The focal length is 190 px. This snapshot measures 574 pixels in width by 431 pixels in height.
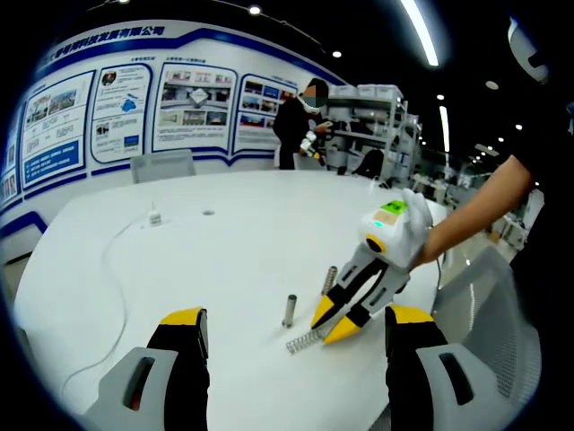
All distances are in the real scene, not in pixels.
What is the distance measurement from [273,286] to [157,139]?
2.12 m

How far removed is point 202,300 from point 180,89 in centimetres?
223.7

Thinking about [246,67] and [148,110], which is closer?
[148,110]

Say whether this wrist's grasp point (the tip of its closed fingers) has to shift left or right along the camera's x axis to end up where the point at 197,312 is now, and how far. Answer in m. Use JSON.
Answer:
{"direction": "left", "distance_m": 0.060}

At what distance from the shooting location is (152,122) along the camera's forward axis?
4.612 feet

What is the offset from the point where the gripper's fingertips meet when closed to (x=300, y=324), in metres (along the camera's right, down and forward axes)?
(0.007, 0.090, 0.128)

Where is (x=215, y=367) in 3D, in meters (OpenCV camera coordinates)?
(-0.090, 0.172, 0.159)

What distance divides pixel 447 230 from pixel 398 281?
10.8 centimetres

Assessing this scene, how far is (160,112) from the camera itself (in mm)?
1419

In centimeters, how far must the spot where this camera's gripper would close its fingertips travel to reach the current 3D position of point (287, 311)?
12.3

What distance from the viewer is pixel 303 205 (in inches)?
28.34

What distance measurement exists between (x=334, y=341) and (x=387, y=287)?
10.6cm

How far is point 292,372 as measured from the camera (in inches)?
6.77

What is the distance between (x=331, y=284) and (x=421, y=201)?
0.636 feet

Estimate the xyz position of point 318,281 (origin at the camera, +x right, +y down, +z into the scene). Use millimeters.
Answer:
(48, 112, 336)

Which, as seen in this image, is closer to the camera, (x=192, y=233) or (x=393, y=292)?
(x=393, y=292)

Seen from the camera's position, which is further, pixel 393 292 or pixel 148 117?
pixel 148 117

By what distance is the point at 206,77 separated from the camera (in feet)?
5.13

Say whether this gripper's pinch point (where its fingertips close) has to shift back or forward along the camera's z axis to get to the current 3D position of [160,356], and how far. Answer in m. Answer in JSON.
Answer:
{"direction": "back", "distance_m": 0.068}

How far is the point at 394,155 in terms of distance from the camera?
2.43m

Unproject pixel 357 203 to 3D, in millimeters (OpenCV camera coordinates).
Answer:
(307, -81, 865)

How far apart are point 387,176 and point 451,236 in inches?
91.65

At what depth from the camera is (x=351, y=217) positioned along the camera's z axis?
667 mm

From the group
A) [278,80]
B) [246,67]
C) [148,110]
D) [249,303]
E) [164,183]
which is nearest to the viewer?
[249,303]

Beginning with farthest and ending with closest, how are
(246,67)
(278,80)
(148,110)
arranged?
(278,80), (246,67), (148,110)

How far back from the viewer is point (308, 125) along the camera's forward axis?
162.4 cm

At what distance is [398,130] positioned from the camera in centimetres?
223.5
